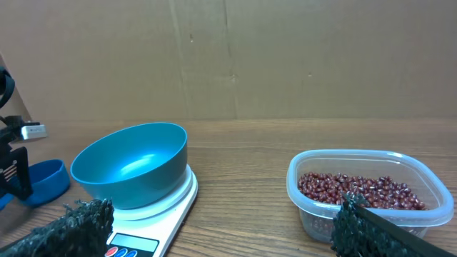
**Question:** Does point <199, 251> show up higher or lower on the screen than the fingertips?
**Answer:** Point <199, 251> is lower in the photo.

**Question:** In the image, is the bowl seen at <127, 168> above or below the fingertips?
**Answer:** In the image, the bowl seen at <127, 168> is above the fingertips.

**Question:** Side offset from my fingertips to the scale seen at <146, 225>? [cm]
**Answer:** Looks like 10.8 centimetres left.

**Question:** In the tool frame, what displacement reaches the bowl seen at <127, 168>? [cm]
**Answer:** You'd move 17.4 centimetres left, 16.1 centimetres down and 26.2 centimetres forward.

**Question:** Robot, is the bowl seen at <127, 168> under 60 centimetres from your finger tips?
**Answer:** yep

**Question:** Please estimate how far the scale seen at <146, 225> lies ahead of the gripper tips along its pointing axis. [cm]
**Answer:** The scale seen at <146, 225> is 15.4 centimetres ahead.

